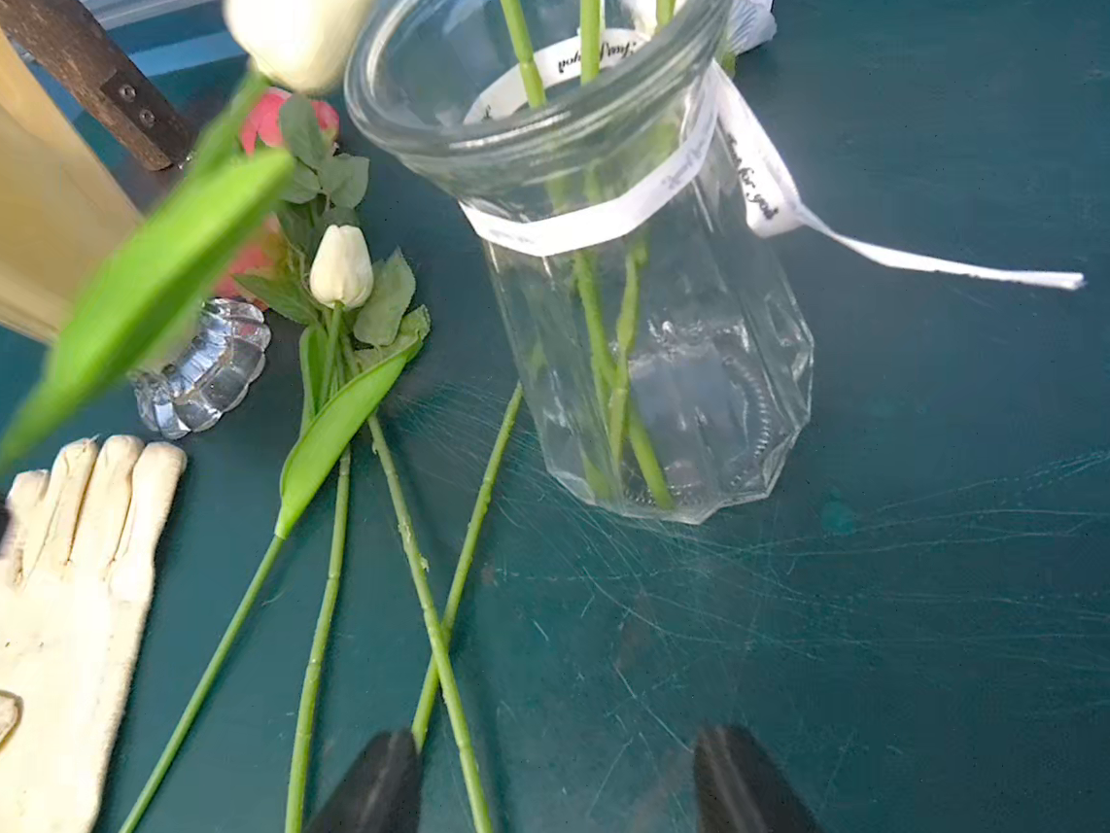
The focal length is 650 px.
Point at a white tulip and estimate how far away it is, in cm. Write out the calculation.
Position in the image: (343, 263)
Endpoints: (340, 225), (340, 305)
Size in pixels = 305 − 225 = 80 px
Real size ≈ 4.3 cm
Distance from the camera = focal length × real size / size in pixels = 650 × 4.3 / 80 = 34.9 cm
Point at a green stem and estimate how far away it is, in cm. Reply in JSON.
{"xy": [337, 551], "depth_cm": 31.5}
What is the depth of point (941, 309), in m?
0.275
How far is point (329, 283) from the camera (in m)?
0.368
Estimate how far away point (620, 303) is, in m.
0.176
